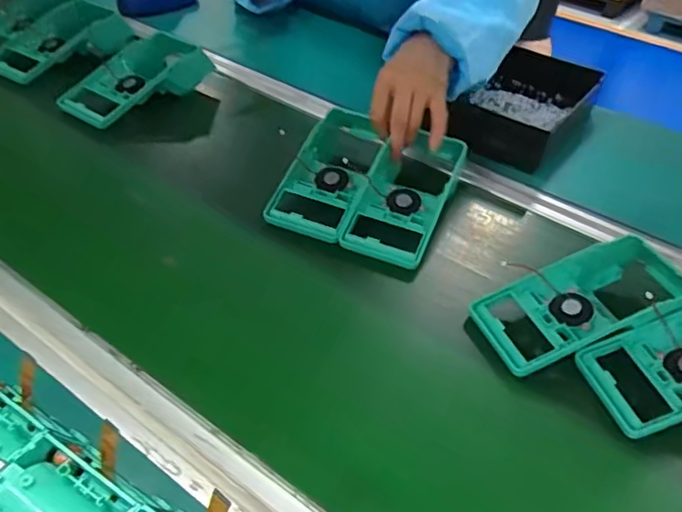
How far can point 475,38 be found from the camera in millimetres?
611

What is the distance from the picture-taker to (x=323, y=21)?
1.03 meters

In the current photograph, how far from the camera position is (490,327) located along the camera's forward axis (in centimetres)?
46.2

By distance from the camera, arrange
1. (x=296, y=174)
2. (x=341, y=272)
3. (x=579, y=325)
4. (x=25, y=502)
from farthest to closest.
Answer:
(x=341, y=272), (x=296, y=174), (x=579, y=325), (x=25, y=502)

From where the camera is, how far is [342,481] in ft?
2.46

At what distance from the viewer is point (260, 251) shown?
657mm

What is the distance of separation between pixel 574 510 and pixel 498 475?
0.11m

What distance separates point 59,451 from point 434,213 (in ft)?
1.19

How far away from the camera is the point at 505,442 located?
0.75 metres

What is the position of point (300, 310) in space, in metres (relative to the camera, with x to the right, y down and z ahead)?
(-0.049, 0.069, 0.708)

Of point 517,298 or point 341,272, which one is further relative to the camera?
point 341,272

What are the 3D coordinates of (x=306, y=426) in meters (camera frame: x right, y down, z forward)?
(-0.045, 0.225, 0.747)

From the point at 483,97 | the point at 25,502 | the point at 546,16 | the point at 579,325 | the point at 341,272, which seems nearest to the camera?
the point at 25,502

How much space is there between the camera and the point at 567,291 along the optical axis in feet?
1.60

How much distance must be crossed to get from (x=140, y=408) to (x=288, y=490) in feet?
0.38

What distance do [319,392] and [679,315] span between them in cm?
44.4

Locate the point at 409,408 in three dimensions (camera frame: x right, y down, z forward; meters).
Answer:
(0.093, 0.206, 0.761)

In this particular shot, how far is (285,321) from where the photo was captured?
0.70 meters

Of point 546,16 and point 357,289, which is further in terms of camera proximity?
point 546,16

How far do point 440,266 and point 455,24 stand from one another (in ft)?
0.93

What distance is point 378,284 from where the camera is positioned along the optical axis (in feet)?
2.39

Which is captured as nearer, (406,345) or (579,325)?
(579,325)

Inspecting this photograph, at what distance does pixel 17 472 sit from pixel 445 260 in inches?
20.57
